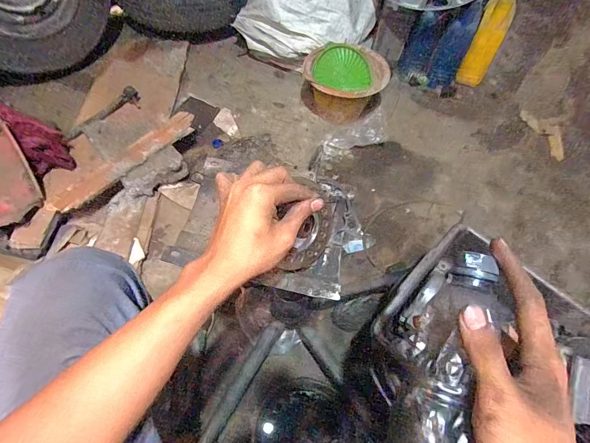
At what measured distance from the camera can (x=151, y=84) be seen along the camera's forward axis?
1176mm

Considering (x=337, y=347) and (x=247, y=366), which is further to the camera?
(x=337, y=347)

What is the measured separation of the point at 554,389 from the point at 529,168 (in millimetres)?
1071

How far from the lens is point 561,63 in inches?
53.72

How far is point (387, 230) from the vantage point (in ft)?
3.081

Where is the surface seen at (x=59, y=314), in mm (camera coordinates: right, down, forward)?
(-217, 85, 314)

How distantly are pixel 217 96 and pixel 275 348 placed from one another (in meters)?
0.837

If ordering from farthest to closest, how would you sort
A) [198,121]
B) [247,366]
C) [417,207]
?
[198,121] > [417,207] > [247,366]

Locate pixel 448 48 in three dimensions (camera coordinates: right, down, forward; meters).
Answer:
(0.506, -0.572, 1.125)

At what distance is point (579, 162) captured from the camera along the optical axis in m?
1.073

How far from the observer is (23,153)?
82.3 centimetres

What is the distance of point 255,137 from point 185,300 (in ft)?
2.778

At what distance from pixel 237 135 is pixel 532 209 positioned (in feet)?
2.998

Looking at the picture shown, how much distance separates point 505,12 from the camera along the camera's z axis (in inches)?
41.46

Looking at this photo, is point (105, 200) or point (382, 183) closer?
point (105, 200)

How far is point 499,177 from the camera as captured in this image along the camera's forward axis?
3.464 ft

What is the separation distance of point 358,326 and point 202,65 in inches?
40.97

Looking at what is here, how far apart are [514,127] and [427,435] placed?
120.6 centimetres

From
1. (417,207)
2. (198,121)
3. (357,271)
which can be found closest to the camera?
(357,271)

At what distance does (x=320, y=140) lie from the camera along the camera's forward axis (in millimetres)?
1087

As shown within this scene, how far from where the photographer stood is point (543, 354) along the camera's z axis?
0.739ft

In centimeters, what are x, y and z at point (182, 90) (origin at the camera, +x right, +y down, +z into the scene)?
(-38.0, -44.2, 115.1)

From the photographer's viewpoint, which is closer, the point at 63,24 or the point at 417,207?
the point at 417,207
